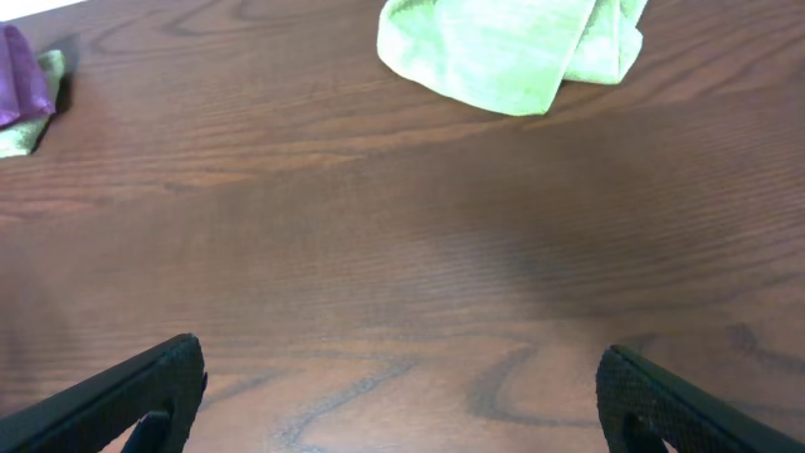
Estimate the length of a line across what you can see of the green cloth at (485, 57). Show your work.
True span ≈ 22.3 cm
Endpoints: (381, 57), (635, 57)
Span in the image = 635 - 381 = 254 px
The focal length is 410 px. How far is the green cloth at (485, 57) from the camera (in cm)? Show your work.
Depth = focal length * true span / span in the image = 410 * 22.3 / 254 = 36.0 cm
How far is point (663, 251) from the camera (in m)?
0.287
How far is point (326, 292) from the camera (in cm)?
32.4
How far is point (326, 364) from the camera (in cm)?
30.2
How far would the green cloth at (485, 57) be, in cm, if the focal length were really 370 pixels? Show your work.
Depth = focal length * true span / span in the image = 370 * 22.3 / 254 = 32.5 cm
